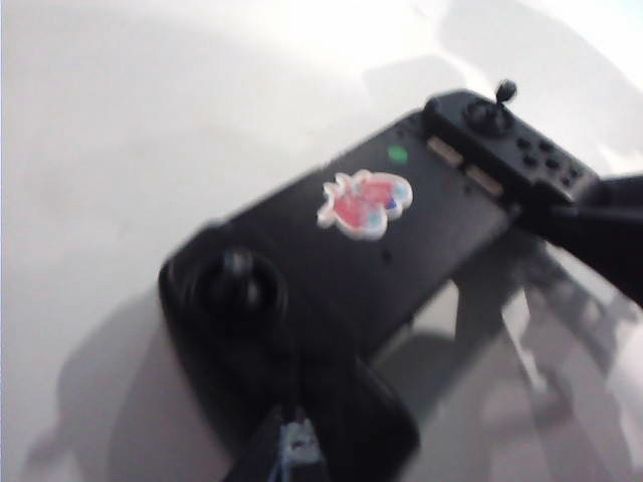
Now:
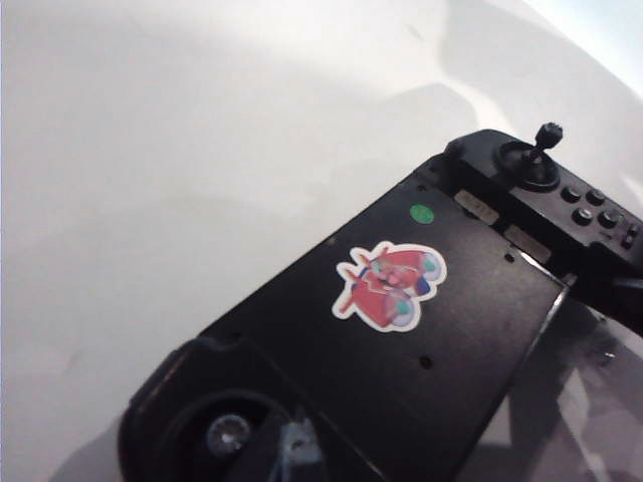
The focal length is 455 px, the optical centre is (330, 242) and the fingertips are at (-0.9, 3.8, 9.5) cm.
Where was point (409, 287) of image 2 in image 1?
[379, 203]
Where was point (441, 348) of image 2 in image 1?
[400, 248]
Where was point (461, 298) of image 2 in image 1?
[421, 215]
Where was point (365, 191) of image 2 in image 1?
[355, 135]
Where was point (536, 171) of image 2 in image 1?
[496, 122]
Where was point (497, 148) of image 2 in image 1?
[466, 103]
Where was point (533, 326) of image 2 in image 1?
[475, 238]
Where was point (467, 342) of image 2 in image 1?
[421, 246]
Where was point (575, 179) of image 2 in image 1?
[532, 130]
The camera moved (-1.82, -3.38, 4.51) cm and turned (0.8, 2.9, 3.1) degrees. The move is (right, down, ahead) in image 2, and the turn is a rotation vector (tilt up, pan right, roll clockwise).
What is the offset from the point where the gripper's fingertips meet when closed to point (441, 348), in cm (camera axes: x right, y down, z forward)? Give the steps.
Match in image 1: (400, 248)
Lens distortion: small
Without the rotation = (400, 248) rotated by (-0.8, -2.9, -3.1) degrees = (377, 251)
Parallax in y = 251 − 348 = -97 px
Pixels from centre = 251 − 242 = 9 px
Depth = (focal length × move down − pixels from centre × move ahead) / parallax = (455 × (-3.38) − 9 × 4.51) / (-97) = (-1537.9 − 40.59) / (-97) = -1578.49 / (-97) = 16.3 cm
Right of the camera = (x − centre x) × depth / focal length = (441 − 330) × 16.3 / 455 = 4.0 cm
Down from the camera = (y − centre y) × depth / focal length = (348 − 242) × 16.3 / 455 = 3.8 cm
Offset = (right, down, depth) − fingertips = (4.0, 3.8, 16.3) − (-0.9, 3.8, 9.5) = (4.9, 0.0, 6.8) cm
Between the fingers? no
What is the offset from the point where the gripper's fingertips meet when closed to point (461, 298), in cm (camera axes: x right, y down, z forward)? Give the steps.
Match in image 1: (421, 215)
Lens distortion: small
Without the rotation = (421, 215) rotated by (-0.8, -2.9, -3.1) degrees = (396, 217)
Parallax in y = 217 − 298 = -81 px
Pixels from centre = 217 − 242 = -25 px
Depth = (focal length × move down − pixels from centre × move ahead) / parallax = (455 × (-3.38) − (-25) × 4.51) / (-81) = (-1537.9 − (-112.75)) / (-81) = -1425.15 / (-81) = 17.6 cm
Right of the camera = (x − centre x) × depth / focal length = (461 − 330) × 17.6 / 455 = 5.1 cm
Down from the camera = (y − centre y) × depth / focal length = (298 − 242) × 17.6 / 455 = 2.2 cm
Offset = (right, down, depth) − fingertips = (5.1, 2.2, 17.6) − (-0.9, 3.8, 9.5) = (6.0, -1.6, 8.1) cm
Between the fingers? no
